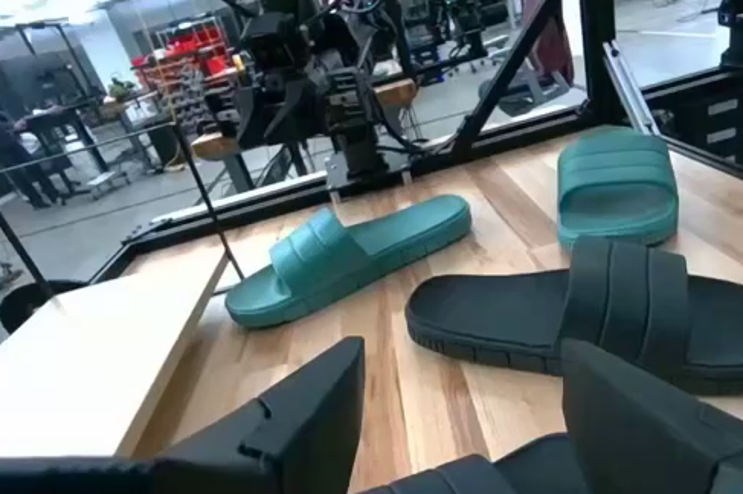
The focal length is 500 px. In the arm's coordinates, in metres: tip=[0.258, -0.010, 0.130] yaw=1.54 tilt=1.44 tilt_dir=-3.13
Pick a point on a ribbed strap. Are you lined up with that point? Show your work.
Ribbed strap: pixel (319, 255)
Going straight down, the gripper lands: below the picture
Error right in the picture ≈ -0.137 m
Error up in the picture ≈ 0.319 m
Picture right, in the arm's axes = (cos(yaw), sin(yaw)) = (cos(1.54), sin(1.54)) = (0.031, 1.000)
Picture up, in the arm's axes = (-sin(yaw), cos(yaw)) = (-1.000, 0.031)
Move = error right × picture right + error up × picture up = -0.137 × (0.031, 1.000) + 0.319 × (-1.000, 0.031) = (-0.323, -0.127) m
Target = tip + move = (0.258, -0.010) + (-0.323, -0.127) = (-0.065, -0.137) m
Distance to move = √((-0.323)² + (-0.127)²) = 0.347 m
Lined up (within 0.02 m)? 0.347 ≥ 0.02, so no
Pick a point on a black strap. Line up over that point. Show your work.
Black strap: pixel (624, 313)
Going straight down, the gripper lands: below the picture
Error right in the picture ≈ 0.080 m
Error up in the picture ≈ 0.156 m
Picture right, in the arm's axes = (cos(yaw), sin(yaw)) = (cos(1.54), sin(1.54)) = (0.031, 1.000)
Picture up, in the arm's axes = (-sin(yaw), cos(yaw)) = (-1.000, 0.031)
Move = error right × picture right + error up × picture up = 0.080 × (0.031, 1.000) + 0.156 × (-1.000, 0.031) = (-0.154, 0.085) m
Target = tip + move = (0.258, -0.010) + (-0.154, 0.085) = (0.104, 0.075) m
Distance to move = √((-0.154)² + 0.085²) = 0.176 m
Lined up before the move (within 0.02 m)? 0.176 ≥ 0.02, so no
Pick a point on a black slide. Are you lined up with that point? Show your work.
Black slide: pixel (694, 327)
Going straight down, the gripper lands: below the picture
Error right in the picture ≈ 0.122 m
Error up in the picture ≈ 0.161 m
Picture right, in the arm's axes = (cos(yaw), sin(yaw)) = (cos(1.54), sin(1.54)) = (0.031, 1.000)
Picture up, in the arm's axes = (-sin(yaw), cos(yaw)) = (-1.000, 0.031)
Move = error right × picture right + error up × picture up = 0.122 × (0.031, 1.000) + 0.161 × (-1.000, 0.031) = (-0.157, 0.127) m
Target = tip + move = (0.258, -0.010) + (-0.157, 0.127) = (0.101, 0.117) m
Distance to move = √((-0.157)² + 0.127²) = 0.202 m
Lined up (within 0.02 m)? 0.202 ≥ 0.02, so no
